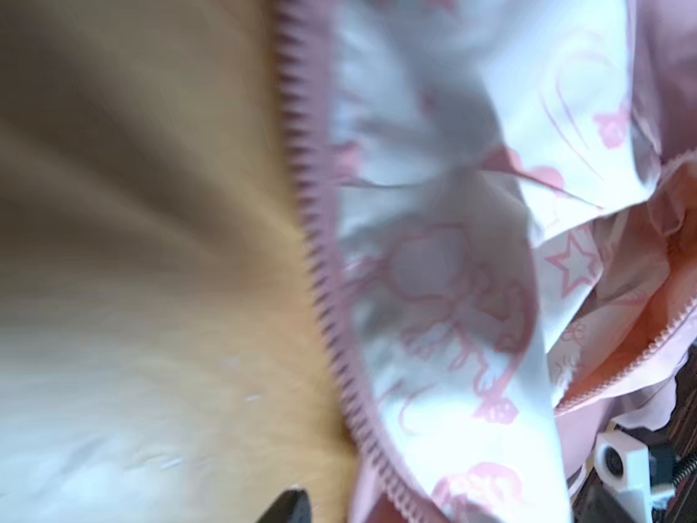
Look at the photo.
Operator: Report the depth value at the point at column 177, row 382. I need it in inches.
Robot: The point at column 177, row 382 sits about 4.9 inches away.
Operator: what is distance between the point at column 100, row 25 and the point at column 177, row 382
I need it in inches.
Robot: Approximately 3.0 inches.
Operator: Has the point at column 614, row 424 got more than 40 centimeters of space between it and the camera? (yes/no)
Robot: no
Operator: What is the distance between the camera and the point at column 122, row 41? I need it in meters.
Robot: Estimated at 0.091 meters.
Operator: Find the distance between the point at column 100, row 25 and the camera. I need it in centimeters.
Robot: 8.8 centimeters.
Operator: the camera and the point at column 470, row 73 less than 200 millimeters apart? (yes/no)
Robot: yes
